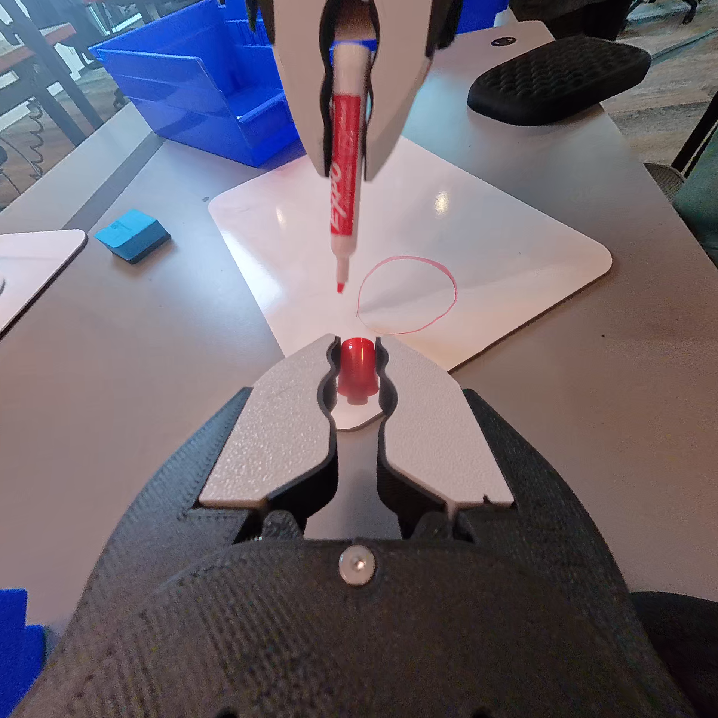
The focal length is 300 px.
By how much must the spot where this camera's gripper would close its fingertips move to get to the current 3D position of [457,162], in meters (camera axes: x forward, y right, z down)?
(0.157, 0.099, -0.188)

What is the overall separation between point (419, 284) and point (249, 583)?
20.7 cm

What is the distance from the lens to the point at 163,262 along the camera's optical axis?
29.3cm

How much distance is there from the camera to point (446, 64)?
437 millimetres

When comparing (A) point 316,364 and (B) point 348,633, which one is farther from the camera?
(A) point 316,364

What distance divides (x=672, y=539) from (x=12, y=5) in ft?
3.420

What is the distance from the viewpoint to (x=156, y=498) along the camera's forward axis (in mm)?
64

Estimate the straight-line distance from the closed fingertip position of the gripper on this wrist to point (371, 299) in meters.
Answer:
0.087

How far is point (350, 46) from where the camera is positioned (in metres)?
0.136

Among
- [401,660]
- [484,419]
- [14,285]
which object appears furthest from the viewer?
[14,285]

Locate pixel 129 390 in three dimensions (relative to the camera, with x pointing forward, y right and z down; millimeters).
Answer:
(216, -164, 22)

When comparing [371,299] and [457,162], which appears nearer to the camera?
[371,299]

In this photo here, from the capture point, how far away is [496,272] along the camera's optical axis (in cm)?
21.7

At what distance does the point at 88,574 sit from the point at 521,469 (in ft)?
0.708

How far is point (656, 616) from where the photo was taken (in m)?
0.107

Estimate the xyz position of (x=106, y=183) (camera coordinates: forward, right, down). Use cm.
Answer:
(41.5, -34.8, -24.3)

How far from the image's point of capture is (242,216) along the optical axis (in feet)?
1.020

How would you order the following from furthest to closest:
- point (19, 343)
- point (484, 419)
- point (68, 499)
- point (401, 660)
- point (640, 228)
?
point (19, 343) > point (640, 228) > point (68, 499) > point (484, 419) > point (401, 660)

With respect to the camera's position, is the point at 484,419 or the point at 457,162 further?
the point at 457,162

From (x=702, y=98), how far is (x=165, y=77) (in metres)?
2.624

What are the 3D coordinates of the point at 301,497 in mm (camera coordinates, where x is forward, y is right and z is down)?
(68, -13, 31)

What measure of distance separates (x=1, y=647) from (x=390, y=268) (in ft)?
0.905

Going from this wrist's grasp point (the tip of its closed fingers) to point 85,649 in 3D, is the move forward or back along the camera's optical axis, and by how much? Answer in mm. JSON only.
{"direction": "back", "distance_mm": 101}

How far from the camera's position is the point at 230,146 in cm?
36.3

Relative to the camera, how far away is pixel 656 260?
0.661ft

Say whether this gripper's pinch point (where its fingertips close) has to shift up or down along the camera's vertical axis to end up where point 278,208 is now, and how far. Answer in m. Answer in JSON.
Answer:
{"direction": "up", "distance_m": 0.145}

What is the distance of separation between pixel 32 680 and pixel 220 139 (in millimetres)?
468
